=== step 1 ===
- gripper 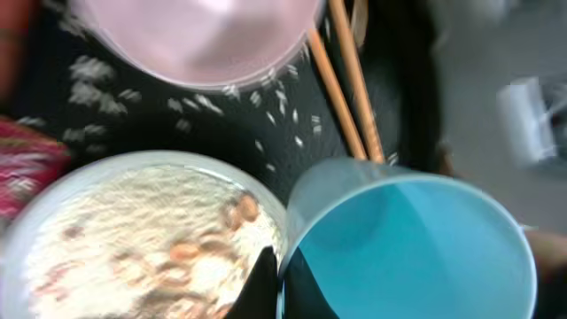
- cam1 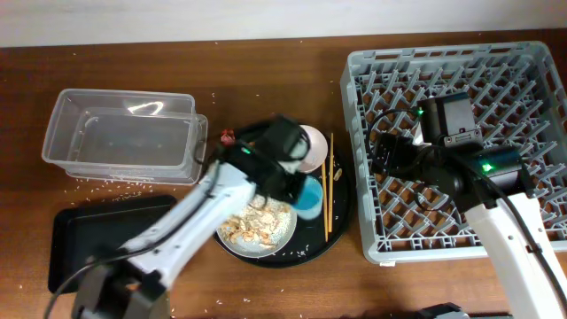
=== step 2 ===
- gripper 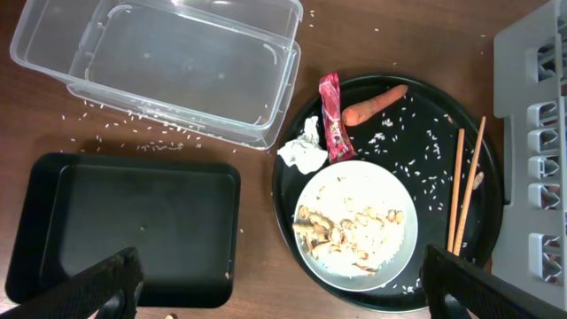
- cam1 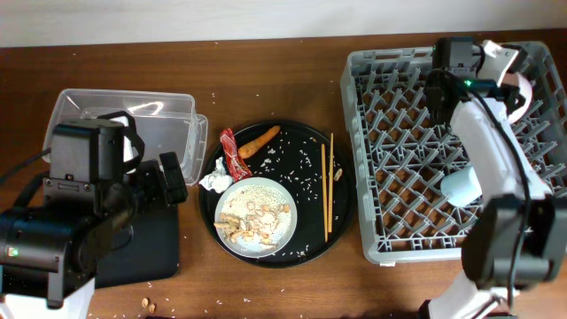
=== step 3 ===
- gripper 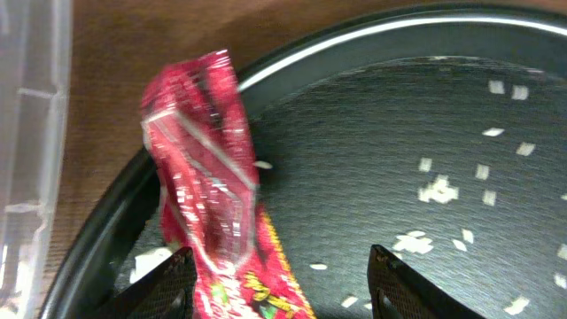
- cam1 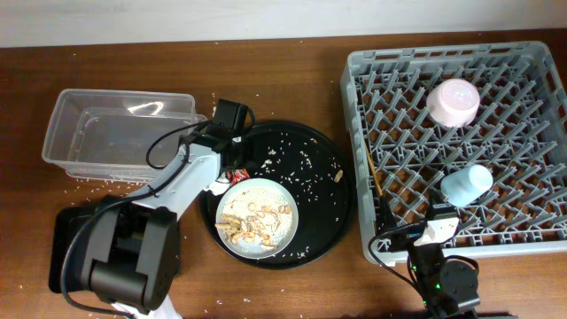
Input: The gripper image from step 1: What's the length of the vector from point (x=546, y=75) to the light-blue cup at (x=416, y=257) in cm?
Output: ~12.0 cm.
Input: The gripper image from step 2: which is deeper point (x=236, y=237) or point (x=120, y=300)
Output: Point (x=236, y=237).
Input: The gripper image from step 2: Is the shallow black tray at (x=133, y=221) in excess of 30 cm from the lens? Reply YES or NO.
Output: YES.
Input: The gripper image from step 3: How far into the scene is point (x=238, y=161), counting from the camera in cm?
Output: ~10.3 cm.
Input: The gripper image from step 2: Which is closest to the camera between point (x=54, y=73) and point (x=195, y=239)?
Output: Point (x=54, y=73).
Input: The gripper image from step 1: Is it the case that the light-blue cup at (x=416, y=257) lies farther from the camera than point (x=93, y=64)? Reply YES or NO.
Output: NO.
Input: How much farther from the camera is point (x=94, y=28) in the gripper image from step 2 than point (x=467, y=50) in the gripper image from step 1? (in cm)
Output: 25.8 cm.
